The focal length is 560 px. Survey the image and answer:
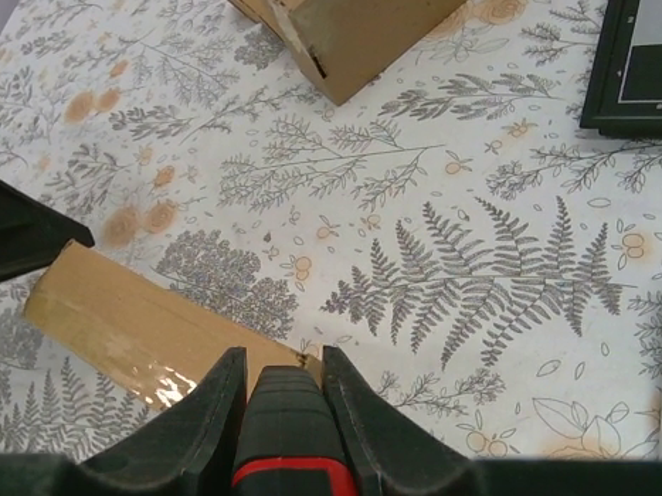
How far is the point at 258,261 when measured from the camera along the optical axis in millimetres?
371

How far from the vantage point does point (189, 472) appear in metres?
0.067

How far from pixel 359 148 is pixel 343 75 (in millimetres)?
50

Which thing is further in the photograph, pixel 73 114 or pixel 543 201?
pixel 73 114

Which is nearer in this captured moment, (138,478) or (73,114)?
(138,478)

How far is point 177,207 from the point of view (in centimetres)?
42.7

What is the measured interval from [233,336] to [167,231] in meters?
0.207

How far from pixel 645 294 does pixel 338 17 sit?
22.8cm

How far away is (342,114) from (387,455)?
345 mm

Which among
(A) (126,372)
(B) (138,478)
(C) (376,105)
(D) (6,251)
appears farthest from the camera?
(C) (376,105)

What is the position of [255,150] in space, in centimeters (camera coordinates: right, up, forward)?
(-5.6, 7.2, 41.9)

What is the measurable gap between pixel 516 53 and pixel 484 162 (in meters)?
0.080

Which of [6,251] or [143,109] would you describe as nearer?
[6,251]

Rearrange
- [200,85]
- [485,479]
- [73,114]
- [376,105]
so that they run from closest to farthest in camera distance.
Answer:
1. [485,479]
2. [376,105]
3. [200,85]
4. [73,114]

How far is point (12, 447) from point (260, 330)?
220 mm

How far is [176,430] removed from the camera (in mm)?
86

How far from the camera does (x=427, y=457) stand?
0.076m

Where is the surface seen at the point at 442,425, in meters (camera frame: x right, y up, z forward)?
(0.056, -0.089, 0.278)

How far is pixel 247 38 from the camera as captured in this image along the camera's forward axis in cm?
48.3

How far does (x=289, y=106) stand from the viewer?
424mm

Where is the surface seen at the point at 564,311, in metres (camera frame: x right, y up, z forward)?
(0.115, -0.031, 0.281)

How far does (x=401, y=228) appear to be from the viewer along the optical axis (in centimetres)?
33.9

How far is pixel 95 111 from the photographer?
53.4 centimetres
